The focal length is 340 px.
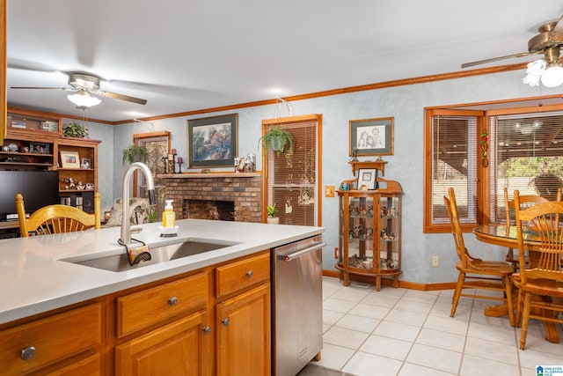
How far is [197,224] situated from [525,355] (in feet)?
8.37

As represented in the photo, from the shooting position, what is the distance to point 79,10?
8.23 feet

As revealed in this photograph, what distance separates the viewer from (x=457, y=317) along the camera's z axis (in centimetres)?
318

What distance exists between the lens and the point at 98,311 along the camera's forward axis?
3.43 feet

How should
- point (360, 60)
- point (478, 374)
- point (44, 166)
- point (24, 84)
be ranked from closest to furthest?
point (478, 374) < point (360, 60) < point (24, 84) < point (44, 166)

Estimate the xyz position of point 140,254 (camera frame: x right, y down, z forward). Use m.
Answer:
(-0.66, 0.31, 1.58)

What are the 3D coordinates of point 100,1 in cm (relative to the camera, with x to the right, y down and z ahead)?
(-127, -131, 239)

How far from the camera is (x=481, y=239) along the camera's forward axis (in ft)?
9.92

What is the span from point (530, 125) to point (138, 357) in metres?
4.38

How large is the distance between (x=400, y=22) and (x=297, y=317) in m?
2.36

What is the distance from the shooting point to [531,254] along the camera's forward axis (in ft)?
9.75

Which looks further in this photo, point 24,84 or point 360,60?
point 24,84

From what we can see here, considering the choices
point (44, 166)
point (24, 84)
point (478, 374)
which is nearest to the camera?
point (478, 374)

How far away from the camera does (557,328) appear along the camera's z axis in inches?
115

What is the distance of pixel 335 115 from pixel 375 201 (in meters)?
1.33

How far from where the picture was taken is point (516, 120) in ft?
12.6

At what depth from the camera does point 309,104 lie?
15.7 ft

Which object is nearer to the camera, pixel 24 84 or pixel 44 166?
pixel 24 84

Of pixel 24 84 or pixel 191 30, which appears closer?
pixel 191 30

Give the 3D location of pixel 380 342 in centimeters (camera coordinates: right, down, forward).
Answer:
(78, 122, 269)

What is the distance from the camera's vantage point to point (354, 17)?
2617 mm

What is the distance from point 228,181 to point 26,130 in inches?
127

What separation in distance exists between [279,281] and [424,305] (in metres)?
2.28
